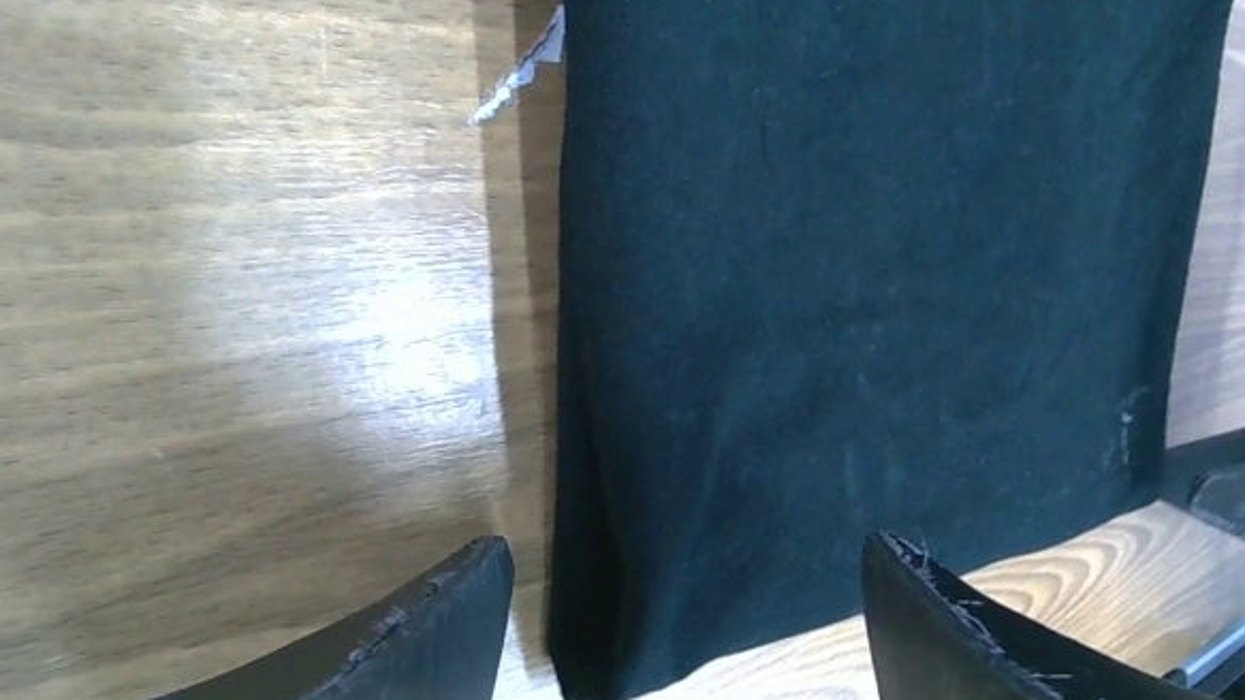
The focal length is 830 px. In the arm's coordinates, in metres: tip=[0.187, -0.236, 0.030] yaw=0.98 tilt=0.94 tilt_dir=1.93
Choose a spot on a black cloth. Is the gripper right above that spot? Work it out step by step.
Black cloth: pixel (880, 184)
Spot straight below the gripper: (641, 538)
Error right in the picture ≈ 0.067 m
Error up in the picture ≈ 0.071 m
Picture right, in the arm's axes = (cos(yaw), sin(yaw)) = (cos(0.98), sin(0.98)) = (0.557, 0.830)
Picture up, in the arm's axes = (-sin(yaw), cos(yaw)) = (-0.830, 0.557)
Move = error right × picture right + error up × picture up = 0.067 × (0.557, 0.830) + 0.071 × (-0.830, 0.557) = (-0.022, 0.095) m
New position = tip + move = (0.187, -0.236) + (-0.022, 0.095) = (0.165, -0.141) m
Distance to move = √((-0.022)² + 0.095²) = 0.098 m
Lined up (within 0.02 m)? 0.098 ≥ 0.02, so no
